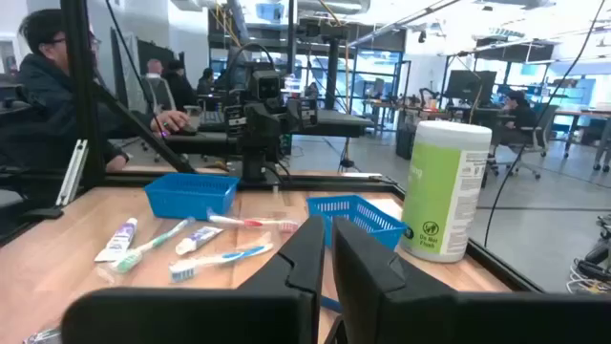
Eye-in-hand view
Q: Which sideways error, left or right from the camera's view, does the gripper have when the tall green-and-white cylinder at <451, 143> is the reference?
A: left
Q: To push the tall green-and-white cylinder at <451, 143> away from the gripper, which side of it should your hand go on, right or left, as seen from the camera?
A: left
